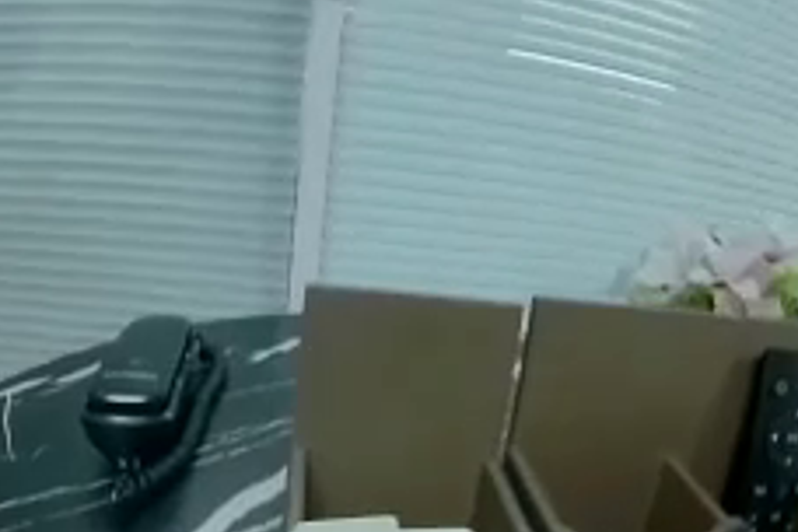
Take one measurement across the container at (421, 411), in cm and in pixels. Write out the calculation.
Real size ~ 7.8 cm
Opposite edges: (300, 408), (503, 423)
Size in pixels = sqrt((503 - 300)**2 + (423 - 408)**2) = 204 px
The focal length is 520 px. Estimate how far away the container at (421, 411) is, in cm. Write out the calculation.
Depth = focal length * real size / size in pixels = 520 * 7.8 / 204 = 19.9 cm
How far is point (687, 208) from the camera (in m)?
0.657
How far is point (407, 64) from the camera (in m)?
0.576
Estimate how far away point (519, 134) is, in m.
0.613
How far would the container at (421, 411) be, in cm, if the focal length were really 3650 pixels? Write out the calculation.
Depth = focal length * real size / size in pixels = 3650 * 7.8 / 204 = 139.6 cm
